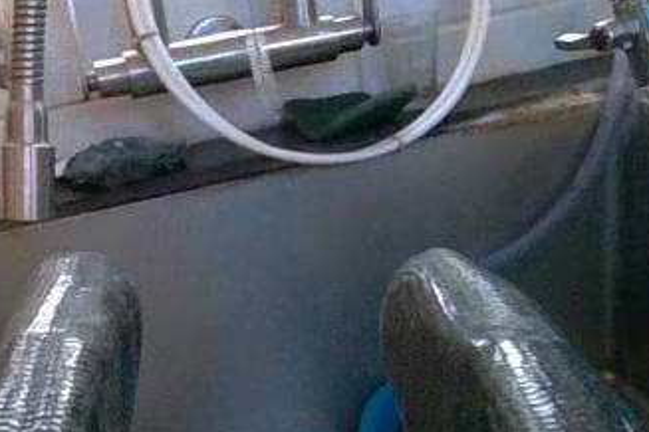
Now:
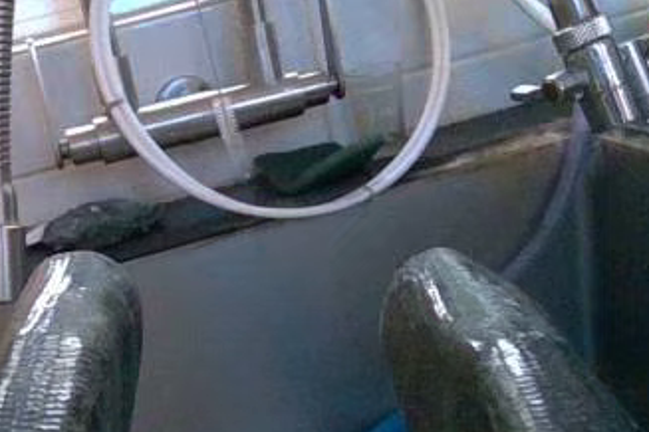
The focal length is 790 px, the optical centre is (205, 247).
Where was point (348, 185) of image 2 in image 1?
[377, 134]
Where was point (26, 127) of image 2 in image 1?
[55, 58]
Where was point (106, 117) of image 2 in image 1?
[136, 51]
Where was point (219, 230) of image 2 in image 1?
[243, 173]
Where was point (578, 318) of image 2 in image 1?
[600, 284]
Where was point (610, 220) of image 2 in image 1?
[641, 185]
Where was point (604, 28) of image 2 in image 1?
out of view
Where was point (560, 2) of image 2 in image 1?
out of view
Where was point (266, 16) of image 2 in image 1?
out of view
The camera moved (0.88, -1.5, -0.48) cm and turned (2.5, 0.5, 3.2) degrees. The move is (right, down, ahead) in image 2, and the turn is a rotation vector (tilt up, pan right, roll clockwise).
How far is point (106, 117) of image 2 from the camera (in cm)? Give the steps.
Match in image 1: (136, 51)
Lens distortion: small
With the camera's turn undone = (136, 51) rotated by (-2.5, -0.5, -3.2) degrees = (120, 91)
Disparity in y = 91 - 117 = -26 px
Pixels from centre = 91 - 247 = -156 px
Depth = (focal length * move down - pixels from centre * move ahead) / disparity = (790 * (-1.5) - (-156) * (-0.48)) / (-26) = (-1185 - 74.88) / (-26) = -1259.88 / (-26) = 48.5 cm
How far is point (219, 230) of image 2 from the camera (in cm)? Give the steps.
Match in image 1: (243, 173)
Lens distortion: small
With the camera's turn undone = (243, 173) rotated by (-2.5, -0.5, -3.2) degrees = (233, 206)
Disparity in y = 206 - 230 = -24 px
Pixels from centre = 206 - 247 = -41 px
Depth = (focal length * move down - pixels from centre * move ahead) / disparity = (790 * (-1.5) - (-41) * (-0.48)) / (-24) = (-1185 - 19.68) / (-24) = -1204.68 / (-24) = 50.2 cm
